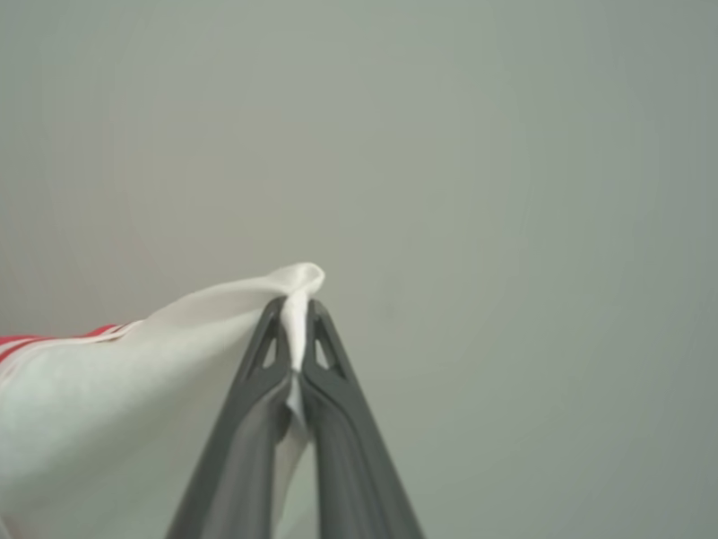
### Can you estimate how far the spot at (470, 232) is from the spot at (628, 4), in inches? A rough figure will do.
Best guess: 8 in.

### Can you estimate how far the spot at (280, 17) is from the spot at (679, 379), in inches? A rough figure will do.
Best guess: 17 in.

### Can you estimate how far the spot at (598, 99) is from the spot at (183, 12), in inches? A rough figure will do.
Best guess: 13 in.

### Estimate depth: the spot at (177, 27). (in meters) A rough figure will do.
0.34 m from the camera.

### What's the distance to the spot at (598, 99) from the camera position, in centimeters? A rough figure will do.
I'd estimate 35 cm.

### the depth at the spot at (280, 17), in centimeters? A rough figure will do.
Estimated at 34 cm.

